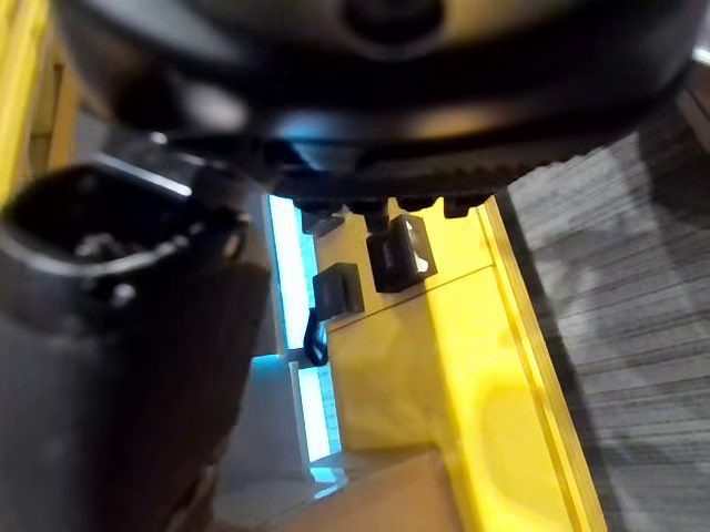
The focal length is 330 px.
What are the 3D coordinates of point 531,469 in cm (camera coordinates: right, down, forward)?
(20.7, 24.0, 40.8)

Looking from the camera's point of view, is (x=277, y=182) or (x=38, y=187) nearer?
(x=38, y=187)

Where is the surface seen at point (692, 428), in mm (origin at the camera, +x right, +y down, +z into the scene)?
(489, 230, 484)

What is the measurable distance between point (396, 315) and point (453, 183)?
1.730ft

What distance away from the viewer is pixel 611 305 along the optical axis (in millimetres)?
567

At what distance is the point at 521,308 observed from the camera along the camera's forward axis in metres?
0.46

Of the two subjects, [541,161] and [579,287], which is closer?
[541,161]

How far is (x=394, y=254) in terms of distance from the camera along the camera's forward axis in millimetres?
562

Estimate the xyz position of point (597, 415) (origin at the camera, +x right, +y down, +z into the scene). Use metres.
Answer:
(0.406, 0.245, 0.577)

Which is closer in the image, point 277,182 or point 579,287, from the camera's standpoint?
point 277,182

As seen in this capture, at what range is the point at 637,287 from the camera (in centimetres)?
54.2

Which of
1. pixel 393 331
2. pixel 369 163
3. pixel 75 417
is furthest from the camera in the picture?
pixel 393 331

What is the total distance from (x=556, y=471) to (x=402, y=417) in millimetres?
235

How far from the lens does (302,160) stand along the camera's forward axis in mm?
66

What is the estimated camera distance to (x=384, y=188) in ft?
0.24

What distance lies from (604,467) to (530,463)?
0.907ft

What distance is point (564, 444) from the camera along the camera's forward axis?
1.449 feet

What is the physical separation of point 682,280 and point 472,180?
634 mm

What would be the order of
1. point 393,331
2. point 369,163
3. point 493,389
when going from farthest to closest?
point 393,331, point 493,389, point 369,163

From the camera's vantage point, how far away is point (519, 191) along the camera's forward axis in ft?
2.24

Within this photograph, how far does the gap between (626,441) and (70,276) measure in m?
0.74

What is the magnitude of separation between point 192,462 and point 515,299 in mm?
454

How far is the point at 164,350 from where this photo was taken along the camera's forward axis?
48 mm
